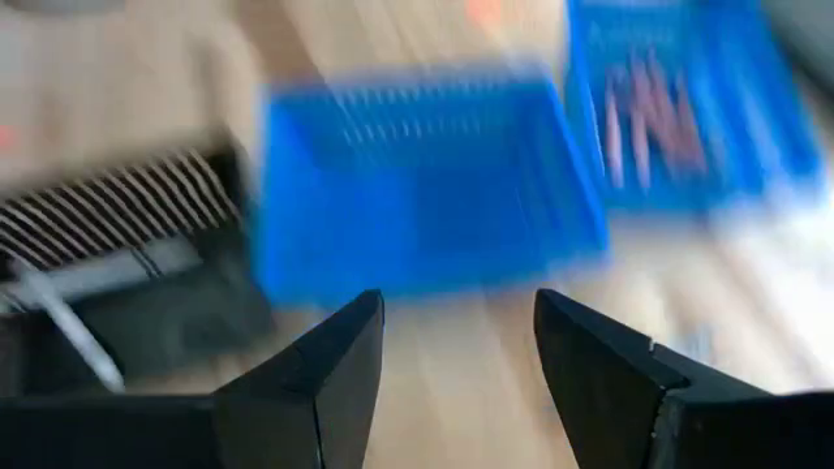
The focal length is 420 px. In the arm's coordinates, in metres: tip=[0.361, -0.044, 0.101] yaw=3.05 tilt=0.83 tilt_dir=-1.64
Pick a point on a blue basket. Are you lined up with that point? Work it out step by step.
Blue basket: pixel (426, 197)
Going straight down, the gripper lands at: (451, 373)
Error right in the image ≈ -0.013 m
Error up in the image ≈ 0.100 m
Image right, in the arm's axes = (cos(yaw), sin(yaw)) = (cos(3.05), sin(3.05)) = (-0.996, 0.091)
Image up, in the arm's axes = (-sin(yaw), cos(yaw)) = (-0.091, -0.996)
Move = error right × image right + error up × image up = -0.013 × (-0.996, 0.091) + 0.100 × (-0.091, -0.996) = (0.004, -0.101) m
New position = tip + move = (0.361, -0.044) + (0.004, -0.101) = (0.365, -0.145) m
Length of the move = √(0.004² + (-0.101)²) = 0.101 m
Lined up (within 0.02 m)? 0.101 ≥ 0.02, so no
